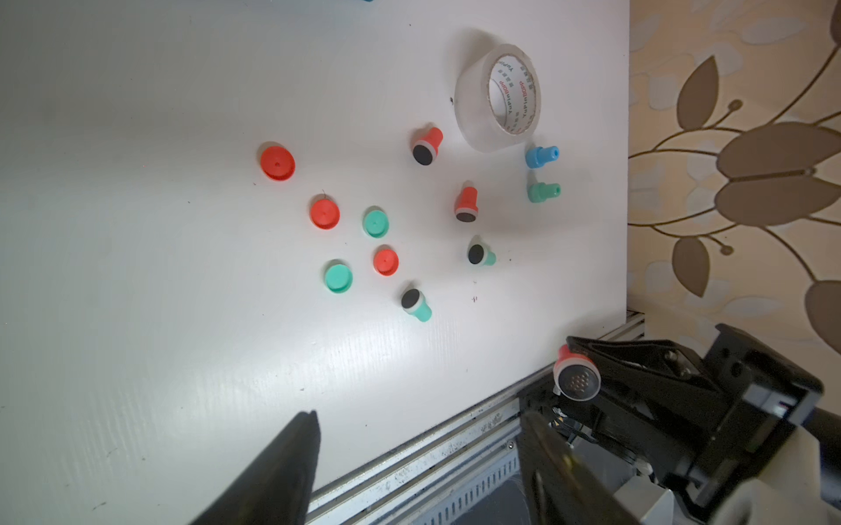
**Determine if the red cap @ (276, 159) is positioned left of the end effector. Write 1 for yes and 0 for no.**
1

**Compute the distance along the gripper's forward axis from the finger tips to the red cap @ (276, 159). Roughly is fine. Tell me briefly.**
Looks like 20 cm.

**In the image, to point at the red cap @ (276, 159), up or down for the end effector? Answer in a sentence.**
Shift up, then it points at the red cap @ (276, 159).

